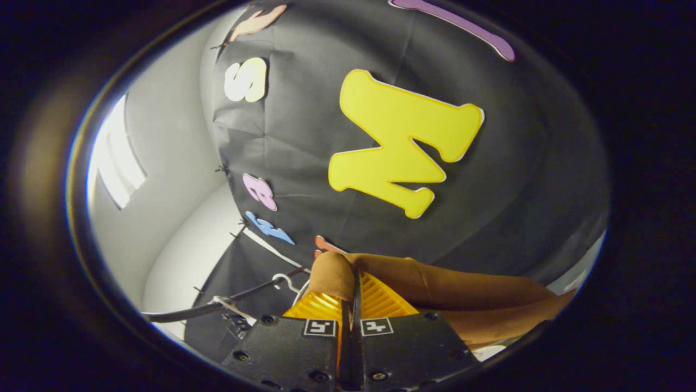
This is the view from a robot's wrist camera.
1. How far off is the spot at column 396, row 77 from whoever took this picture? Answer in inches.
9.4 in
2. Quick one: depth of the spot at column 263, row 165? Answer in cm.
61.9 cm
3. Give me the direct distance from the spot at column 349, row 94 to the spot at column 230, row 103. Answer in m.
0.547 m
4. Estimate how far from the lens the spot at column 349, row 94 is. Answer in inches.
11.8 in
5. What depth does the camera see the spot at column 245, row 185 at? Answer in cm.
79.3 cm
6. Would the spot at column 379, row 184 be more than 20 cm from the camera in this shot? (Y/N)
Y
